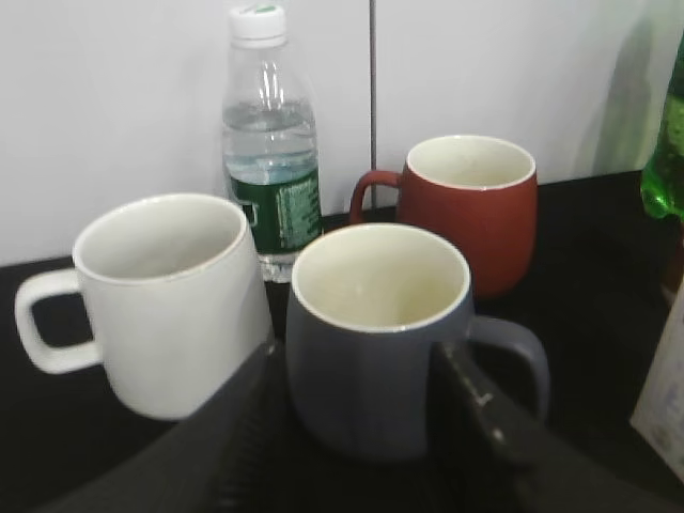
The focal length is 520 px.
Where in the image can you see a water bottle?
[270,150]

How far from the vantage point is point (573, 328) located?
11.99 inches

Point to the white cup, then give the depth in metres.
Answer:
[170,299], 0.226 metres

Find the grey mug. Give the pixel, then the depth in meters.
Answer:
(375, 330), 0.195 meters

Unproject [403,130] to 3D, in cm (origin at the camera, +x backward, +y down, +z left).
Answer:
(-40.1, -8.2, -4.7)

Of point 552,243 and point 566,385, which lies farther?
point 552,243

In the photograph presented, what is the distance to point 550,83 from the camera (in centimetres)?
41.1

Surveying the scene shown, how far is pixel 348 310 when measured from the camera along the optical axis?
259 millimetres

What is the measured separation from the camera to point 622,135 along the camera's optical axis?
17.83 inches

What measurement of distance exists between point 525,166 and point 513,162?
0.038 ft

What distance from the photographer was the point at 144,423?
26.0 cm

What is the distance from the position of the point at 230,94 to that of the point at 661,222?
0.32 m

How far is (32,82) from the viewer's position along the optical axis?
320mm

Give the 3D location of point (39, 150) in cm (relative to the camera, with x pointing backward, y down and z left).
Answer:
(-34.2, -5.7, 19.6)

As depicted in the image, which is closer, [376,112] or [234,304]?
[234,304]

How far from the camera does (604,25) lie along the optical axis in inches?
15.61

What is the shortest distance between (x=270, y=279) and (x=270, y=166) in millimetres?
82

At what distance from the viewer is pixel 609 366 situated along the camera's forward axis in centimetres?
28.0

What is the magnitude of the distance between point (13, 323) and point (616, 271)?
0.38m

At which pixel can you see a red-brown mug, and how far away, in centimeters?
[470,203], 29.1 centimeters
